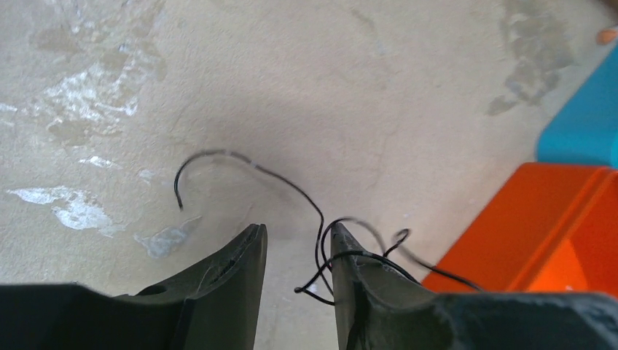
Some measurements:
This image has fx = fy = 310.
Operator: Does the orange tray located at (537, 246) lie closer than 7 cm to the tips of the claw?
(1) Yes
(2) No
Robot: 2
